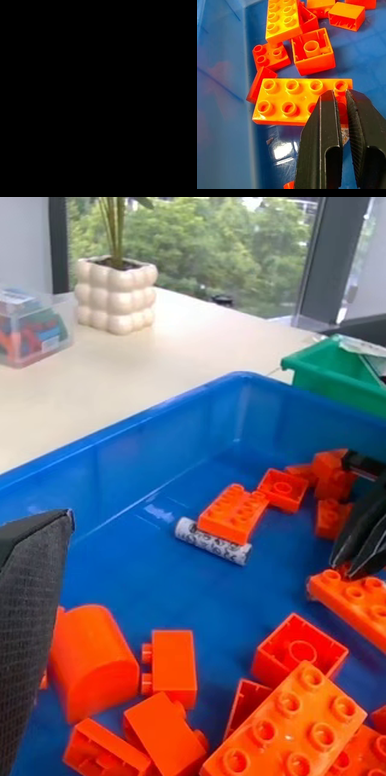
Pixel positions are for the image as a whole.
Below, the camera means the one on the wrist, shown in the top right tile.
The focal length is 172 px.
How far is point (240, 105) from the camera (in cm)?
13.1
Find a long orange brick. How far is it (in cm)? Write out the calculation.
Position in the image: (304, 101)
Endpoints: (302, 125), (302, 78)
Span in pixels = 125 - 78 = 47 px
Physical span ≈ 3.1 cm
Distance from the camera = focal length · physical span / span in pixels = 172 · 3.1 / 47 = 11.3 cm
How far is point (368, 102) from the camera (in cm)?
7.9
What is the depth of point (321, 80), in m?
0.111
